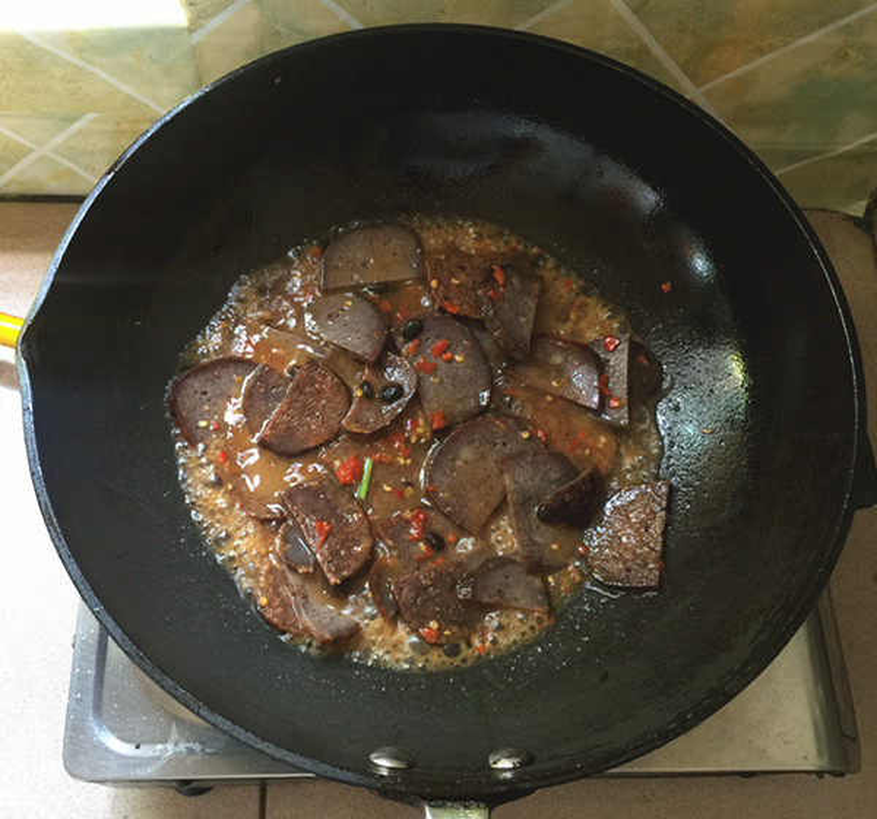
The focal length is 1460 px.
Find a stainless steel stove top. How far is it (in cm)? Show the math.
Pixel: (211, 756)
Endpoints: (65, 733), (854, 721)
Size in pixels = √((854 − 65)² + (733 − 721)²) = 789 px
Real size ≈ 31.5 cm
Depth = focal length × real size / size in pixels = 1460 × 31.5 / 789 = 58.3 cm
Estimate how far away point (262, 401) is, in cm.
62.4
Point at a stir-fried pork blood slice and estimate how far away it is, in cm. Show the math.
Pixel: (526, 503)
Endpoints: (534, 451), (537, 571)
Size in pixels = √((537 − 534)² + (571 − 451)²) = 120 px
Real size ≈ 5.0 cm
Depth = focal length × real size / size in pixels = 1460 × 5.0 / 120 = 60.8 cm
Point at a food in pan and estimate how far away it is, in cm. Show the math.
Pixel: (423, 440)
Endpoints: (168, 405), (655, 471)
Size in pixels = √((655 − 168)² + (471 − 405)²) = 491 px
Real size ≈ 21.0 cm
Depth = focal length × real size / size in pixels = 1460 × 21.0 / 491 = 62.4 cm
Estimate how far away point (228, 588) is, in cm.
60.1
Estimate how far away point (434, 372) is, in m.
0.630
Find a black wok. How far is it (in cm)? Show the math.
Pixel: (594, 220)
Endpoints: (32, 313), (868, 471)
Size in pixels = √((868 − 32)² + (471 − 313)²) = 851 px
Real size ≈ 35.1 cm
Depth = focal length × real size / size in pixels = 1460 × 35.1 / 851 = 60.2 cm
